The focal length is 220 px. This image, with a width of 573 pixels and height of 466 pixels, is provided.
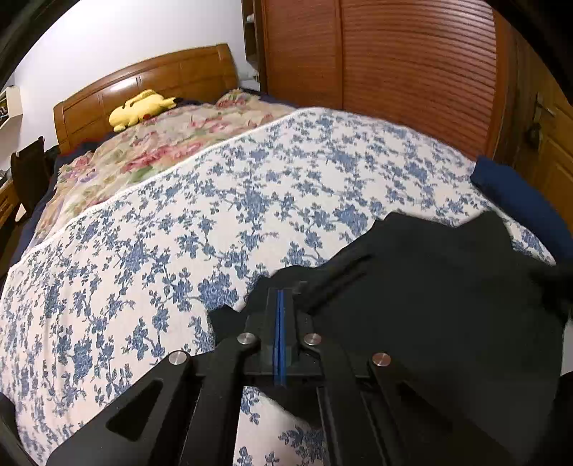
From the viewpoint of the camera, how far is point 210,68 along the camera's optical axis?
1149 mm

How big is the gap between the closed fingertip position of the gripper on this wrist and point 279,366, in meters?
0.06

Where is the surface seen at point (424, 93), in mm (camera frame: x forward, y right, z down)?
(479, 464, -480)

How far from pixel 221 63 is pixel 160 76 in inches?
17.77

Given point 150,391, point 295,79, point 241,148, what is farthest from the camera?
point 295,79

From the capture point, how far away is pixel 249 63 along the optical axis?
4.318 ft

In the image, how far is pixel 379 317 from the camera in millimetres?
175

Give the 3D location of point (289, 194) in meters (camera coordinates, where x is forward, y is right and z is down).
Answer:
(0.376, 0.014, -0.082)

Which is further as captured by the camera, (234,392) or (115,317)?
(115,317)

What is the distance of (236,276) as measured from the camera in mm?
264

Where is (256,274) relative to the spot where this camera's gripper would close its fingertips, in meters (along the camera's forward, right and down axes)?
(0.133, -0.030, 0.005)

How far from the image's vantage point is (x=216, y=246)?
301 millimetres

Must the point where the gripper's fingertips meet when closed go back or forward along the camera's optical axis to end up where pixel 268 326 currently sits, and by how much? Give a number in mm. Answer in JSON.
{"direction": "back", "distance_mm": 40}

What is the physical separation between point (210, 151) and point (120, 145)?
0.77 meters

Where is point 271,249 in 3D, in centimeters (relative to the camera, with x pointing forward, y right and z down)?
(29.1, -1.3, 1.1)

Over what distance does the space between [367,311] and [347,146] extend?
0.41m

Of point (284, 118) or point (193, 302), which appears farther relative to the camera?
point (284, 118)

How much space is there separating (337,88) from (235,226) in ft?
2.75

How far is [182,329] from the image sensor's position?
213mm

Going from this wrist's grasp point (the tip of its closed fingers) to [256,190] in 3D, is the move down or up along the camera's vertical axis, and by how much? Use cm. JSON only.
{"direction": "up", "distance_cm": 12.7}

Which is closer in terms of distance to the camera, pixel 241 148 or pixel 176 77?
pixel 241 148

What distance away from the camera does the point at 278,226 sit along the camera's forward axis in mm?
323

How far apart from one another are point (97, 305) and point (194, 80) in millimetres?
1548

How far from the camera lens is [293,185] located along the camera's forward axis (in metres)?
0.39

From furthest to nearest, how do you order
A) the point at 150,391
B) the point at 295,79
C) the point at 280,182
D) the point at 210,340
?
the point at 295,79 → the point at 280,182 → the point at 210,340 → the point at 150,391

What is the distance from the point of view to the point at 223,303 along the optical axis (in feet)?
0.78

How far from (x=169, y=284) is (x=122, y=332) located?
0.09 metres
